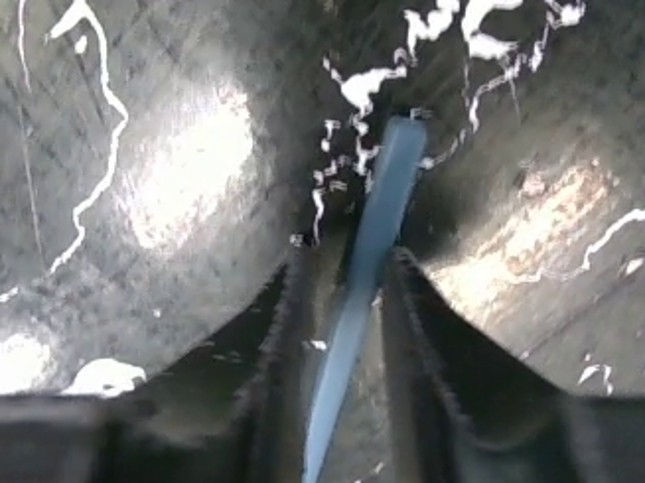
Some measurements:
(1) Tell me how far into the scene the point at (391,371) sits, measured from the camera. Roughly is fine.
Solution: Close to 14 cm.
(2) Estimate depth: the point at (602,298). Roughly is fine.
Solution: 15 cm, roughly.
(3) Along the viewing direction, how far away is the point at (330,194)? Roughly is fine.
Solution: The depth is 14 cm.
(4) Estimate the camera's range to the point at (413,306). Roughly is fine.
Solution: 11 cm, roughly.
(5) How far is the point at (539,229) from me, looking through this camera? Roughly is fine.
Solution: Close to 15 cm.
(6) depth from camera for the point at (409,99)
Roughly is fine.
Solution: Roughly 14 cm from the viewpoint.
